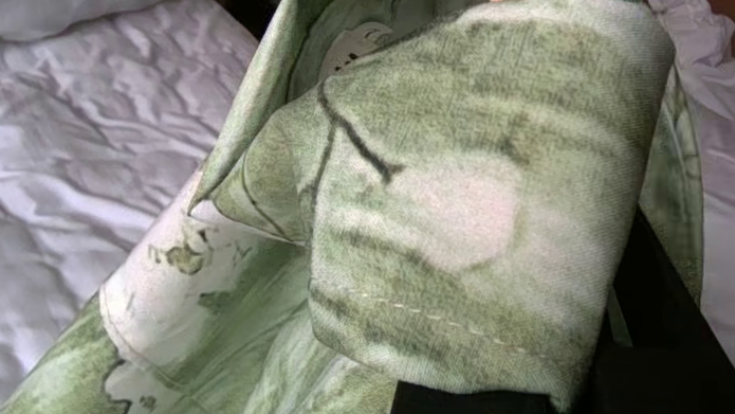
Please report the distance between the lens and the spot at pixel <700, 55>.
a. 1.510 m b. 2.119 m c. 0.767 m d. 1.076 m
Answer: a
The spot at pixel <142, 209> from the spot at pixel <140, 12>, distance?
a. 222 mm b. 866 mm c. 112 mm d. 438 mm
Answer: d
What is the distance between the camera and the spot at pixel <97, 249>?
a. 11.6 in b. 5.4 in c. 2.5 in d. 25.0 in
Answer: d
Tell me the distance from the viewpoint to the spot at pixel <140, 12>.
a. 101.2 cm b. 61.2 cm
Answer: a
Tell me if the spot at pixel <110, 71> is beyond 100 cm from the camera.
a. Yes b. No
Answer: b
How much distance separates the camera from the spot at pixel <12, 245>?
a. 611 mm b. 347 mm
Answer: a
